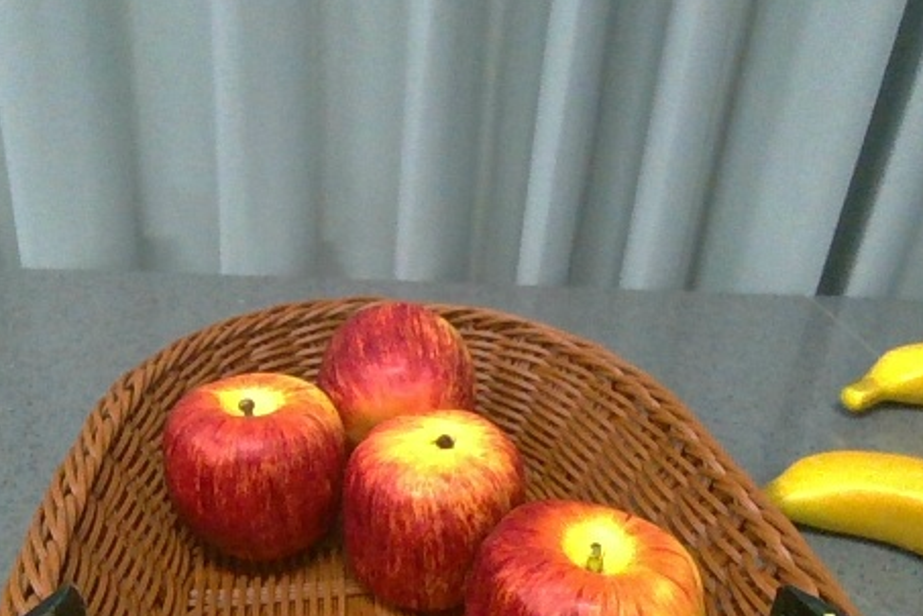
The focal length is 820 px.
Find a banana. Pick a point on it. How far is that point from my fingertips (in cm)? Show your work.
Where the fingertips would meet: pixel (413, 599), depth: about 10.2 cm
Banana: pixel (919, 506), depth: about 34.4 cm
Forward = object depth - fingertip depth = 34.4 - 10.2 = 24.2 cm
Right of the fingertips: about 23.8 cm
Down from the fingertips: about 1.2 cm
Total distance = sqrt(forward^2 + right^2 + down^2) = sqrt(24.2^2 + 23.8^2 + 1.2^2) = 34.0 cm
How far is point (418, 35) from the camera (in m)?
0.565
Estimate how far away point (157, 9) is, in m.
0.592
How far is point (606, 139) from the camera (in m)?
0.621
